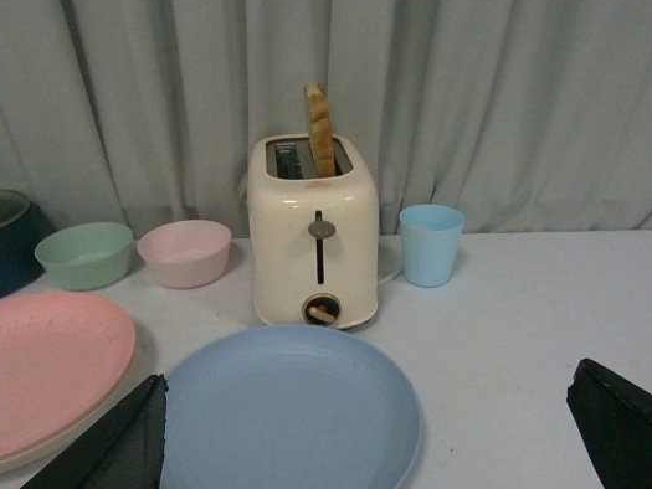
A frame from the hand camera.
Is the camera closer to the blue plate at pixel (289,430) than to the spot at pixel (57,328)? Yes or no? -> yes
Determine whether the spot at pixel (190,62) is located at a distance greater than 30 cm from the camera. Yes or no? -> yes
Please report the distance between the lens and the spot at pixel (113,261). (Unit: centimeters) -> 59.9
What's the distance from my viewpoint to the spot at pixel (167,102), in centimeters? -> 59.9
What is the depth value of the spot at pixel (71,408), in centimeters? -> 42.3
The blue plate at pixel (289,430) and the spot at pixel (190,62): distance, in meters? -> 0.422
